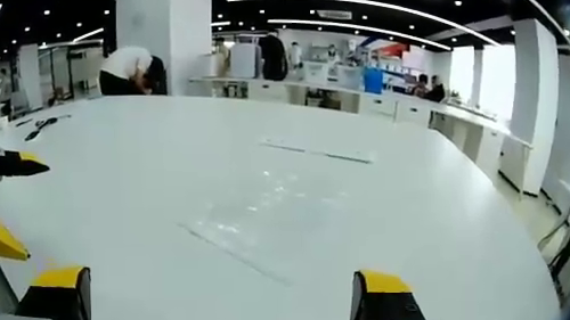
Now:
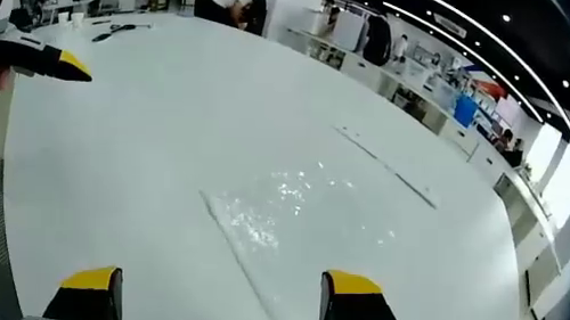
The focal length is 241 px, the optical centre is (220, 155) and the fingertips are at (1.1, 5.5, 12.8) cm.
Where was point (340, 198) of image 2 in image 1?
[291, 189]
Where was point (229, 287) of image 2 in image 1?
[240, 276]
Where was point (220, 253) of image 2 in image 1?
[219, 258]
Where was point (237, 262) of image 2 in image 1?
[236, 258]
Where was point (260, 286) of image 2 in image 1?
[262, 265]
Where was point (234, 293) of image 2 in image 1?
[246, 278]
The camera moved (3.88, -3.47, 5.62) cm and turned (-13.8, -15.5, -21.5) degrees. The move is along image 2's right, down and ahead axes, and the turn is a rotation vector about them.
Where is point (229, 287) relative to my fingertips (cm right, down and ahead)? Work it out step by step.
Match in image 1: (240, 276)
Lens distortion: large, but it mostly cancels out here
Without the rotation = (240, 276) rotated by (13.8, 15.5, 21.5) degrees = (268, 224)
Disparity in y = 224 - 287 = -63 px
Pixels from centre = 224 - 155 = 69 px
Depth = (focal length · move down - pixels from centre · move ahead) / disparity = (241 · (-3.47) - 69 · 5.62) / (-63) = (-836.27 - 387.78) / (-63) = -1224.05 / (-63) = 19.4 cm
Right of the camera ≈ 0.8 cm
Down from the camera ≈ 12.0 cm
Offset = (right, down, depth) - fingertips = (0.8, 12.0, 19.4) - (1.1, 5.5, 12.8) = (-0.3, 6.5, 6.6) cm
Between the fingers? no
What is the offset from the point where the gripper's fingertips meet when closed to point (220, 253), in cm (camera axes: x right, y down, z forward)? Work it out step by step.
Match in image 1: (219, 258)
Lens distortion: small
Without the rotation = (219, 258) rotated by (13.8, 15.5, 21.5) degrees = (256, 201)
Disparity in y = 201 - 253 = -52 px
Pixels from centre = 201 - 155 = 46 px
Depth = (focal length · move down - pixels from centre · move ahead) / disparity = (241 · (-3.47) - 46 · 5.62) / (-52) = (-836.27 - 258.52) / (-52) = -1094.79 / (-52) = 21.1 cm
Right of the camera ≈ 0.0 cm
Down from the camera ≈ 9.2 cm
Offset = (right, down, depth) - fingertips = (0.0, 9.2, 21.1) - (1.1, 5.5, 12.8) = (-1.1, 3.7, 8.3) cm
Between the fingers? no
